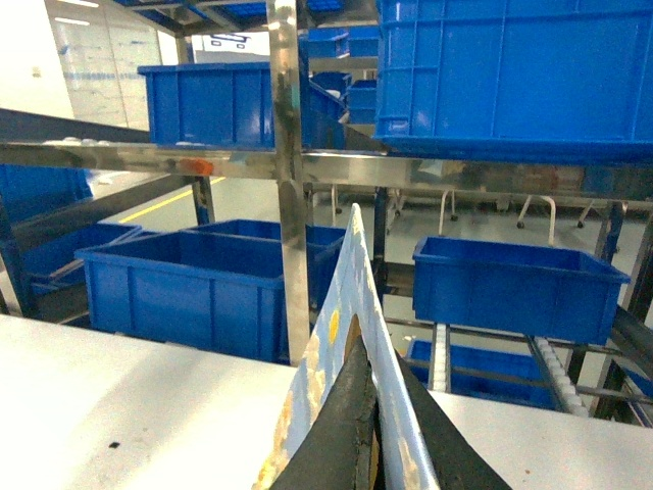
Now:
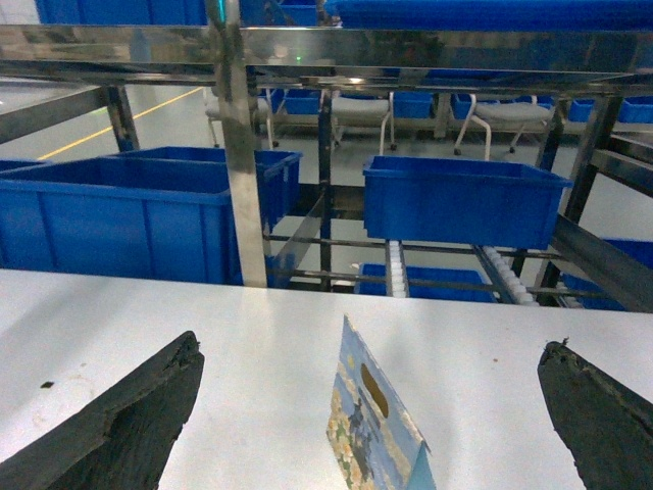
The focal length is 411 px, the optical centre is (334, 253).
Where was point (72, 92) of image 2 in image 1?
[165, 174]
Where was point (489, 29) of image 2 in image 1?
[519, 159]
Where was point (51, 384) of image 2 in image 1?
[117, 445]
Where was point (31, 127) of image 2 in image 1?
[129, 203]
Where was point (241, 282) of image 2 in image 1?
[288, 361]
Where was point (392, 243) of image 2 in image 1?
[439, 327]
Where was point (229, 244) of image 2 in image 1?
[281, 323]
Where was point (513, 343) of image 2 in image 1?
[549, 455]
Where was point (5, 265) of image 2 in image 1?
[94, 325]
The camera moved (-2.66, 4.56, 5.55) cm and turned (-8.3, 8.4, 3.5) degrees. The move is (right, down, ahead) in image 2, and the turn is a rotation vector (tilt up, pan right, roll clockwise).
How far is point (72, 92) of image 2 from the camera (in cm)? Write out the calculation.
In image 1: (165, 174)
Lens distortion: small
Corrected for the turn = (165, 174) rotated by (8.3, -8.4, -3.5) degrees = (74, 115)
Parallax in y = 115 - 92 = 23 px
Pixels from centre = 115 - 253 = -138 px
Depth = (focal length × move down - pixels from centre × move ahead) / parallax = (411 × 4.56 - (-138) × 5.55) / 23 = (1874.16 - (-765.9)) / 23 = 2640.06 / 23 = 114.8 cm
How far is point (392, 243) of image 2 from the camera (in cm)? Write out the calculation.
In image 1: (439, 327)
Lens distortion: small
Corrected for the turn = (439, 327) rotated by (8.3, -8.4, -3.5) degrees = (378, 261)
Parallax in y = 261 - 243 = 18 px
Pixels from centre = 261 - 253 = 8 px
Depth = (focal length × move down - pixels from centre × move ahead) / parallax = (411 × 4.56 - 8 × 5.55) / 18 = (1874.16 - 44.4) / 18 = 1829.76 / 18 = 101.7 cm
